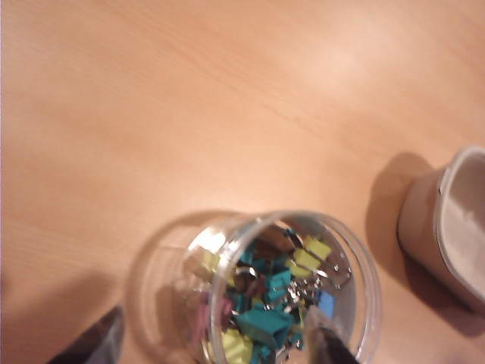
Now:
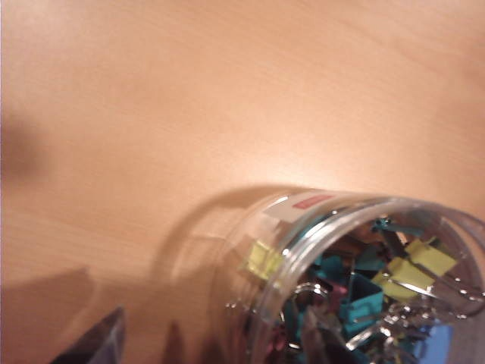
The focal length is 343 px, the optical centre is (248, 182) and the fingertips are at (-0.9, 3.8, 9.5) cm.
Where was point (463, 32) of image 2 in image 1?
[339, 116]
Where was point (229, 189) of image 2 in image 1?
[188, 212]
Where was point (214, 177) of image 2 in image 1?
[177, 203]
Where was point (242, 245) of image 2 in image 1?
[196, 252]
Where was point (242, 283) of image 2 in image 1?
[197, 280]
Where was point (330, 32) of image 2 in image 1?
[256, 111]
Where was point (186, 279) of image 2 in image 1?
[156, 280]
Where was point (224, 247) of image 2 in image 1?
[183, 255]
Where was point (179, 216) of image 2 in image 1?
[151, 232]
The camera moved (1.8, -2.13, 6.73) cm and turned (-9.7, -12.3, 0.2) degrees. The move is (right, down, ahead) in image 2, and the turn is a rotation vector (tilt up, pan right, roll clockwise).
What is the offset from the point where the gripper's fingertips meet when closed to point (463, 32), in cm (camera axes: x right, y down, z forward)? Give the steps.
In image 1: (339, 116)
Lens distortion: small
Corrected for the turn = (339, 116) rotated by (9.7, 12.3, -0.2) degrees = (431, 43)
Shift in x = 431 - 463 = -32 px
Pixels from centre = 431 - 248 = 183 px
Depth = (focal length × move right - pixels from centre × move ahead) / shift = (343 × 1.8 - 183 × 6.73) / (-32) = (617.4 - 1231.59) / (-32) = -614.19 / (-32) = 19.2 cm
Right of the camera = (x - centre x) × depth / focal length = (463 - 248) × 19.2 / 343 = 12.0 cm
Down from the camera = (y - centre y) × depth / focal length = (32 - 182) × 19.2 / 343 = -8.4 cm
From the fingertips = (right, down, depth) - fingertips = (12.0, -8.4, 19.2) - (-0.9, 3.8, 9.5) = (12.9, -12.2, 9.7) cm
Between the fingers? no
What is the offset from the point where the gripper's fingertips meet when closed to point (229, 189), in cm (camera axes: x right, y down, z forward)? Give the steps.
In image 1: (188, 212)
Lens distortion: small
Corrected for the turn = (188, 212) rotated by (9.7, 12.3, -0.2) degrees = (262, 154)
Shift in y = 154 - 189 = -35 px
Pixels from centre = 154 - 182 = -28 px
Depth = (focal length × move down - pixels from centre × move ahead) / shift = (343 × (-2.13) - (-28) × 6.73) / (-35) = (-730.59 - (-188.44)) / (-35) = -542.15 / (-35) = 15.5 cm
Right of the camera = (x - centre x) × depth / focal length = (229 - 248) × 15.5 / 343 = -0.9 cm
Down from the camera = (y - centre y) × depth / focal length = (189 - 182) × 15.5 / 343 = 0.3 cm
From the fingertips = (right, down, depth) - fingertips = (-0.9, 0.3, 15.5) - (-0.9, 3.8, 9.5) = (0.0, -3.5, 6.0) cm
Between the fingers? no
